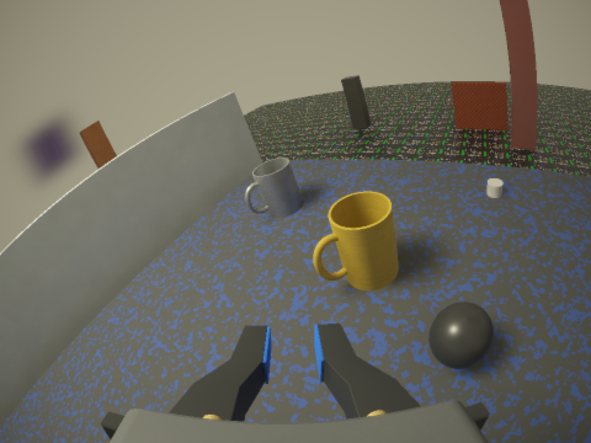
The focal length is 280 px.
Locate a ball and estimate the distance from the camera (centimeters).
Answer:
(461,335), 19.7 centimeters

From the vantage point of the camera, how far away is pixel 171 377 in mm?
318

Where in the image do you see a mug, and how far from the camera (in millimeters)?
[362, 245], 304 millimeters

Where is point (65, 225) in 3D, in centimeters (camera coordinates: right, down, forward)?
(-48.9, 0.9, 45.4)

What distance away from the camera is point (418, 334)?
10.80 inches

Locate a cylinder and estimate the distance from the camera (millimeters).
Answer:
(494, 188), 389 millimeters

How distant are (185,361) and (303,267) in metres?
0.226

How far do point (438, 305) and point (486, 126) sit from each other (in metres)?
2.383

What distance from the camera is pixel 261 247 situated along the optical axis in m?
0.500

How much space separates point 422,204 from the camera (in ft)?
1.482

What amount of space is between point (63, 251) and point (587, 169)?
2.595m

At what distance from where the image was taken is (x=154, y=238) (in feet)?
2.084

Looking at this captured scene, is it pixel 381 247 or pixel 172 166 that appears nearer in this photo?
pixel 381 247

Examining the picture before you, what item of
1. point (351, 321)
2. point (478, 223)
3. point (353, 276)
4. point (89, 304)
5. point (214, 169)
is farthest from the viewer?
point (214, 169)

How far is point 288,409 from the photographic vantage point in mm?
250

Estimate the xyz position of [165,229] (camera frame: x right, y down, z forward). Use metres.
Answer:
(-0.331, 0.020, 0.658)

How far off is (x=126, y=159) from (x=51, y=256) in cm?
28.1

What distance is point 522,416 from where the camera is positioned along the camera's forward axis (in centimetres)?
15.1

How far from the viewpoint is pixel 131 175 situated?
56.7 centimetres

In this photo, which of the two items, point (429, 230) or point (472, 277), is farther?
point (429, 230)
